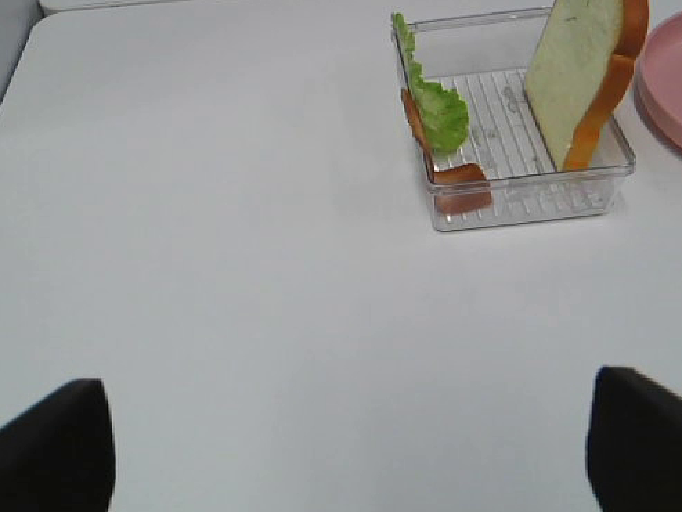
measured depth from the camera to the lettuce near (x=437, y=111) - 48.9 centimetres
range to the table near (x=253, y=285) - 44.7 centimetres
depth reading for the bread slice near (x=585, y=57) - 44.9 centimetres
